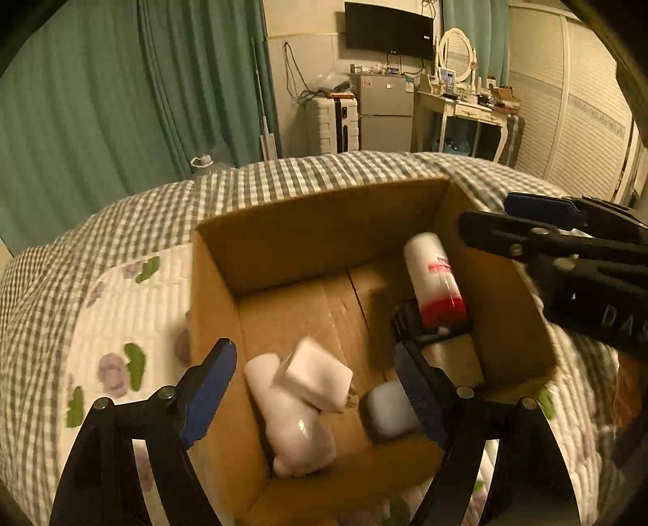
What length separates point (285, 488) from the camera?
0.12 metres

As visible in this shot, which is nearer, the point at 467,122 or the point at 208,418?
the point at 208,418

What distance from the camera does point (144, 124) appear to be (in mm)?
1190

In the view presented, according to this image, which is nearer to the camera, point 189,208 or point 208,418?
point 208,418

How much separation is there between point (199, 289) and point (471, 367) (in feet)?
0.74

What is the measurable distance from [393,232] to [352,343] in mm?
113

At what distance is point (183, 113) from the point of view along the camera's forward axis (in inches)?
57.08

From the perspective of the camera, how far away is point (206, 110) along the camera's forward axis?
1496 millimetres

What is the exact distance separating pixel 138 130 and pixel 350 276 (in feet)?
5.79

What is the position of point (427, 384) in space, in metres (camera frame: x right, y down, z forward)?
(0.040, 0.038, 0.076)

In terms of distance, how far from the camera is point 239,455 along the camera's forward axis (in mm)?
112

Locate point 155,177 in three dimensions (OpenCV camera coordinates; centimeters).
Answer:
(-112.3, -70.4, 139.1)

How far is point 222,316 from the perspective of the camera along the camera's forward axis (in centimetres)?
17.8

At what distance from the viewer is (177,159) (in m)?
1.66

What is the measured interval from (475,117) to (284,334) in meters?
2.07

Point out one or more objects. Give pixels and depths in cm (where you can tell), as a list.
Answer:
- white rounded case (391,409): 17.2 cm
- small fridge (385,113): 137.7 cm
- red band (443,313)
- white block (318,374): 17.1 cm
- white suitcase (334,121): 135.3 cm
- dressing table (466,109): 125.6 cm

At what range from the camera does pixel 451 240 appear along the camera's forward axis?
0.21 metres

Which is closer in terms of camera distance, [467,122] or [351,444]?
[351,444]
